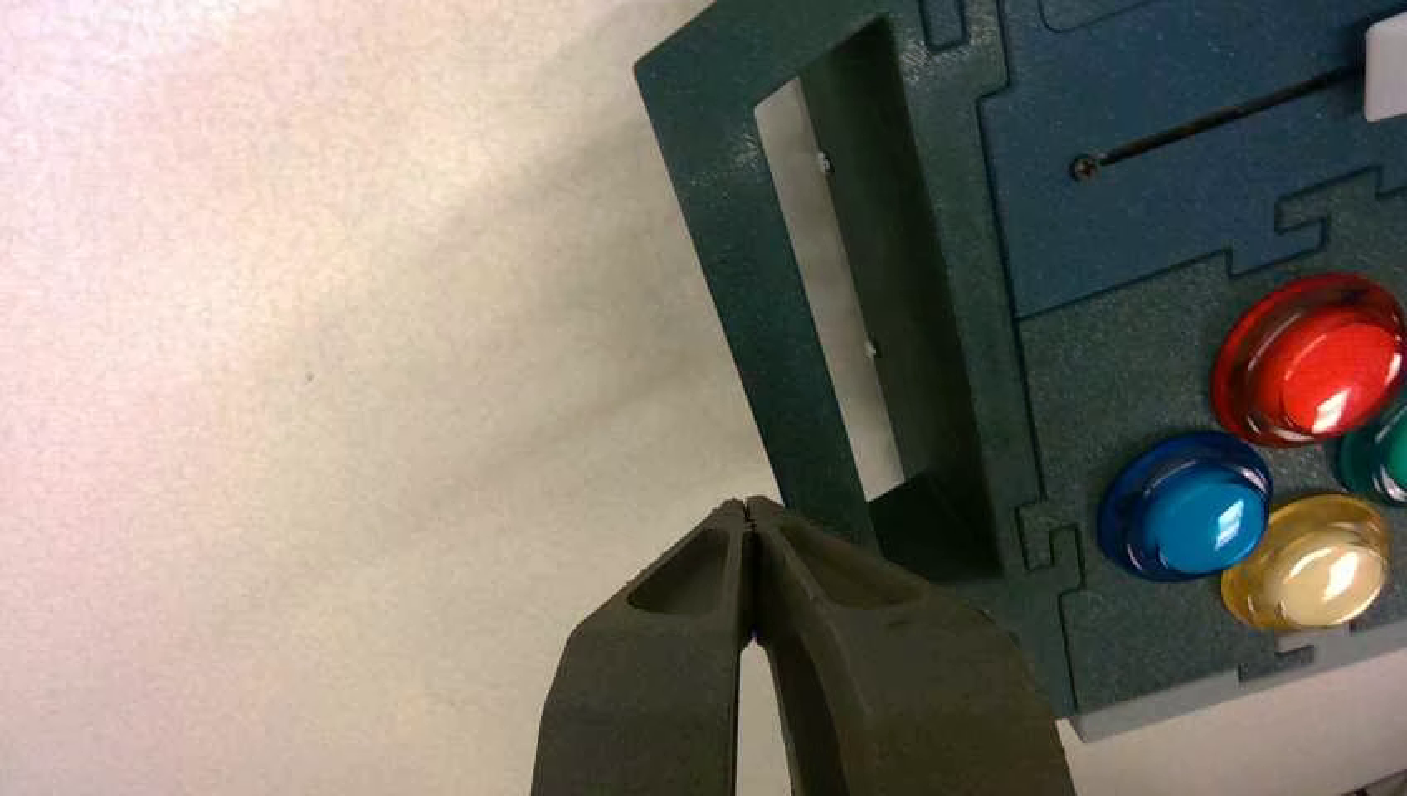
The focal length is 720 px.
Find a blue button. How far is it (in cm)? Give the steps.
Location: (1185, 506)
Edges: (1184, 435), (1184, 579)
Apparent size = 579 − 435 = 144 px
True size ≈ 2.6 cm
Depth = focal length × true size ÷ apparent size = 720 × 2.6 ÷ 144 = 13.0 cm
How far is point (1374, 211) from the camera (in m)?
0.12
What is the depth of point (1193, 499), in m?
0.12
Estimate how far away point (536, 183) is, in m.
0.18
